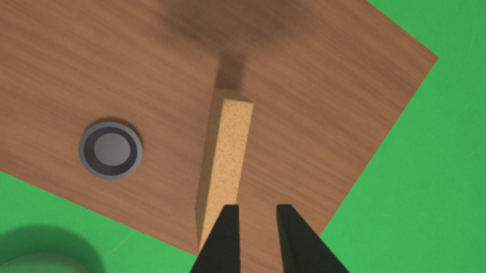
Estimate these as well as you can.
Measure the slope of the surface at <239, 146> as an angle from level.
~0°

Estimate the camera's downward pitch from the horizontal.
~73°

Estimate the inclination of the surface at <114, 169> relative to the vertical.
~49°

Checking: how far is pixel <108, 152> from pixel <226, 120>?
~131 mm

